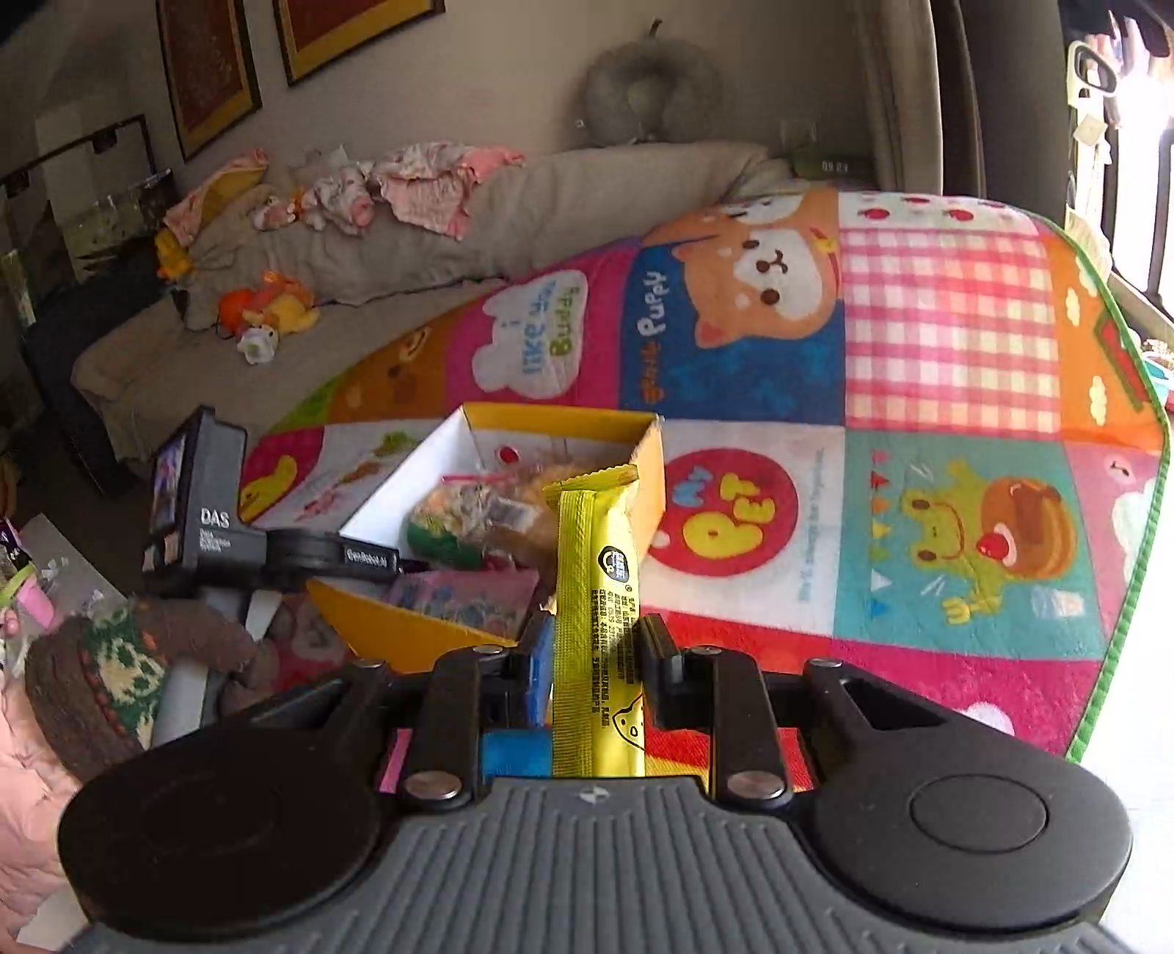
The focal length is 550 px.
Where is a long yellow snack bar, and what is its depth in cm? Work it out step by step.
Pixel: (596, 677)
Opposite edges: (555, 622), (635, 620)
Apparent size = sqrt((635 - 555)^2 + (622 - 620)^2) = 80 px
Physical size ≈ 1.9 cm
Distance from the camera = focal length * physical size / apparent size = 550 * 1.9 / 80 = 13.1 cm
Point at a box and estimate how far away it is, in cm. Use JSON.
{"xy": [478, 439], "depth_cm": 43.3}
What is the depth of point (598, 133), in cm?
106.2
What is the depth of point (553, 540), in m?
0.299
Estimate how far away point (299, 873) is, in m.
0.038
